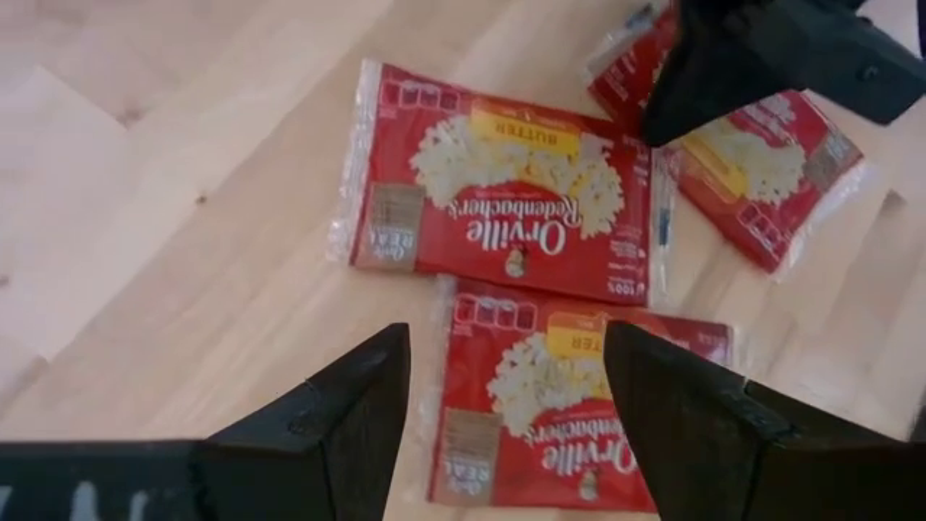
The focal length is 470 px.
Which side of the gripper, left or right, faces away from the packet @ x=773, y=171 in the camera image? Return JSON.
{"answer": "left"}
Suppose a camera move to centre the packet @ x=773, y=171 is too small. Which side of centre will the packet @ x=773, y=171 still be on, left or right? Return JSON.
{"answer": "right"}
